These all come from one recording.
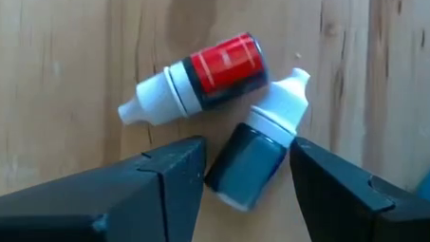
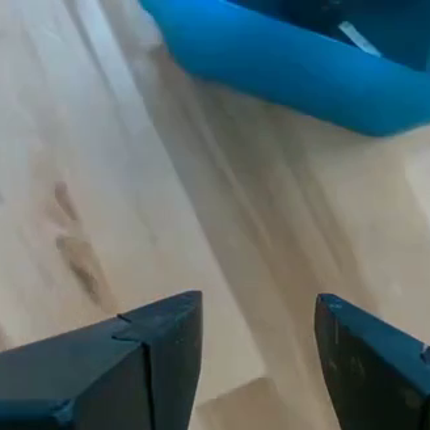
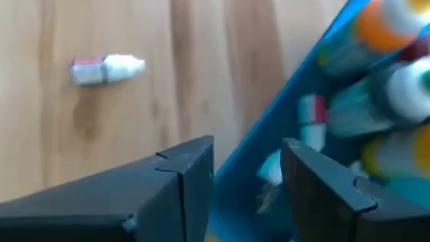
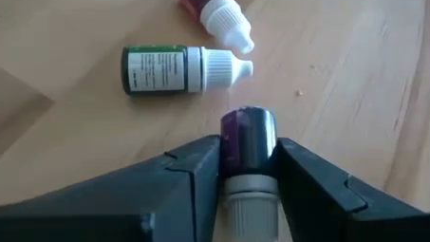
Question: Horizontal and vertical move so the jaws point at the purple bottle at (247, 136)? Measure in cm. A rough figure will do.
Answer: Slide 0 cm left and 1 cm up.

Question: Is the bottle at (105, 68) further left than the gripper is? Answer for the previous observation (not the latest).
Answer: yes

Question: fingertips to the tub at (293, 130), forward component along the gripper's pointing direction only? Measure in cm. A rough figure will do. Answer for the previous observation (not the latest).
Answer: Estimated 11 cm.

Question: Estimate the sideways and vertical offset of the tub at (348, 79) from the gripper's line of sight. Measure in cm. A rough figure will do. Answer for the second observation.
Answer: Go 3 cm right and 5 cm up.

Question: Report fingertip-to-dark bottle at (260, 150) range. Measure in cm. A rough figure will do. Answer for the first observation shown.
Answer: roughly 2 cm

